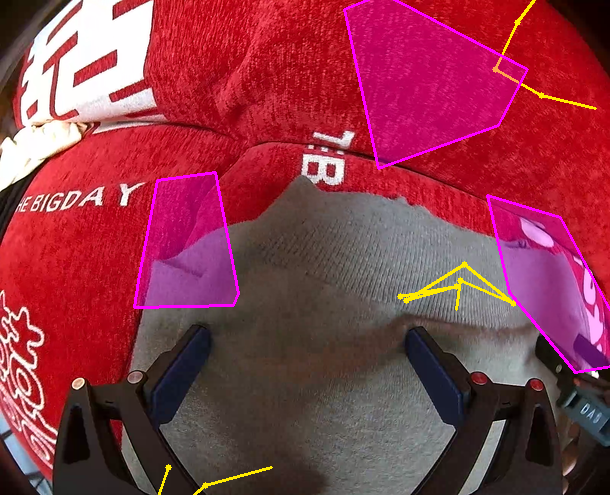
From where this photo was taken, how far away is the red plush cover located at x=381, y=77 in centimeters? 10.7 centimetres
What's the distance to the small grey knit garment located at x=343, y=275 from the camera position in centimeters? 12.4 centimetres
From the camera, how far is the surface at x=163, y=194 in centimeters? 17.0 centimetres
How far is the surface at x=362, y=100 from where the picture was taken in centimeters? 12.9 centimetres
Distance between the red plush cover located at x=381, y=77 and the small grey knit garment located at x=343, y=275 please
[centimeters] 12.5 centimetres
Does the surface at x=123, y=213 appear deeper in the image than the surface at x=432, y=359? Yep
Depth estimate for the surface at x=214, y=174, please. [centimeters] 20.1 centimetres
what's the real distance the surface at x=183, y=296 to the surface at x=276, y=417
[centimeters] 8.2 centimetres
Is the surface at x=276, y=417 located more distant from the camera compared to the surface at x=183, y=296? Nope
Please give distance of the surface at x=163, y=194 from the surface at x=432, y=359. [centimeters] 21.7 centimetres
